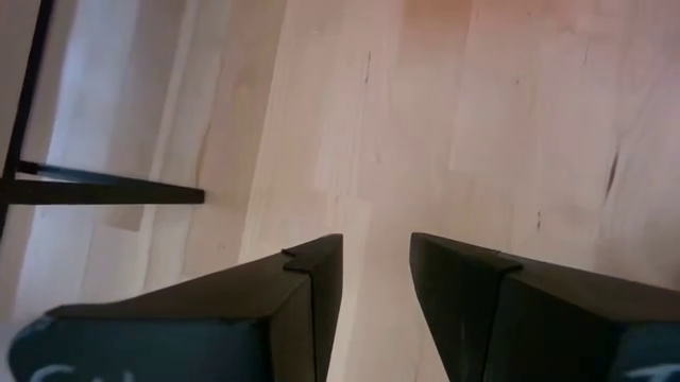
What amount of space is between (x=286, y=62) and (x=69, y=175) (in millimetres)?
208

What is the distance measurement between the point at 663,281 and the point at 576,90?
14.1 cm

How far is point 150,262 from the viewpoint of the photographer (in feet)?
0.940

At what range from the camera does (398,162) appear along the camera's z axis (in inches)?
10.41

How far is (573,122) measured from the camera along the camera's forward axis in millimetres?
246

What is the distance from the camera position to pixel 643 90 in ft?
0.795

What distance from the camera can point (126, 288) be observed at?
288mm

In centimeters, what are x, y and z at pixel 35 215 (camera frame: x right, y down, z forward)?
(-26.7, 1.9, 29.5)

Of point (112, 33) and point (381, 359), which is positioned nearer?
point (381, 359)

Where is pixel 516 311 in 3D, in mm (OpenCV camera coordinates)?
(29, 20, 57)

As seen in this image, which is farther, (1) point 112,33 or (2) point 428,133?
(1) point 112,33

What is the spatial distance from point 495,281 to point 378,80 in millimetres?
238

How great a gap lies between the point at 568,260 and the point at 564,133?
9.1 cm

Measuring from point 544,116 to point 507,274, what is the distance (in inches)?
9.19

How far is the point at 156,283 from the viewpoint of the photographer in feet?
0.932

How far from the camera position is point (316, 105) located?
282 mm

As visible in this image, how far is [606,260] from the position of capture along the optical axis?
0.232m

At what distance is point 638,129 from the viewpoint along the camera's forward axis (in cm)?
24.0

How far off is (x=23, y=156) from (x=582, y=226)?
447mm

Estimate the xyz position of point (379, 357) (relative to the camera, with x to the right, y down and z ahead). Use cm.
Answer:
(2.7, 11.9, 24.9)

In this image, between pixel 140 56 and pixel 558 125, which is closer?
pixel 558 125
